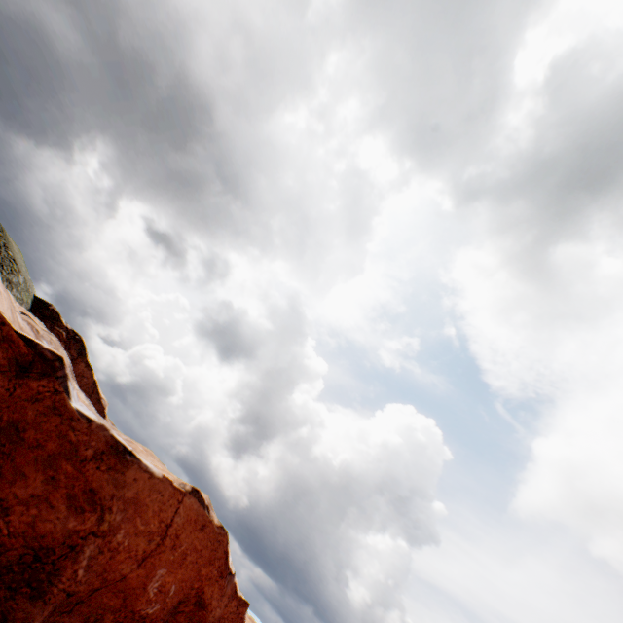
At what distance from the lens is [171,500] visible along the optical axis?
14172 mm

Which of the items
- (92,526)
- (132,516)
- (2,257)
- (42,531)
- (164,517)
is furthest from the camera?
(2,257)

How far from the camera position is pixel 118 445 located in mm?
12422

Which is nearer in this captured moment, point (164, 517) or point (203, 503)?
point (164, 517)

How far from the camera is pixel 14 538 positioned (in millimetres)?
10953

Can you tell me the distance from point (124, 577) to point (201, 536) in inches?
139

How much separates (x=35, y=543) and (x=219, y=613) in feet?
43.7

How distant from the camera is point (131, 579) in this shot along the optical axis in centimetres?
1337

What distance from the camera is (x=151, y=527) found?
13.5 m

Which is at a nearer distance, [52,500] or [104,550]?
[52,500]

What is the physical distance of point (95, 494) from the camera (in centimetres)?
1185

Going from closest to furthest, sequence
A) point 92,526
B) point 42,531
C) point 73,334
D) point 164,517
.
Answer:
point 42,531
point 92,526
point 164,517
point 73,334

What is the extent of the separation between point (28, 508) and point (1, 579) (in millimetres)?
2680

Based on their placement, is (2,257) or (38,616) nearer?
(38,616)

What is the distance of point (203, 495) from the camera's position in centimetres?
1633

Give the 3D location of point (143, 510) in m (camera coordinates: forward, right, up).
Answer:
(13.15, -7.09, -8.40)

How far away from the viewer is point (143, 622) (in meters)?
14.2

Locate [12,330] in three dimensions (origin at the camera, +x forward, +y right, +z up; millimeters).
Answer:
(11477, -11028, -699)

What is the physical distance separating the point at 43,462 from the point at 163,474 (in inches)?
172

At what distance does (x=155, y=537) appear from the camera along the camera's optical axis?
1373cm

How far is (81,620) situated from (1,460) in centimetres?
748

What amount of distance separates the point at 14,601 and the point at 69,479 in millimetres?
4461

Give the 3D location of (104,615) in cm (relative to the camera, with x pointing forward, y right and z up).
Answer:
(1312, -872, -1282)
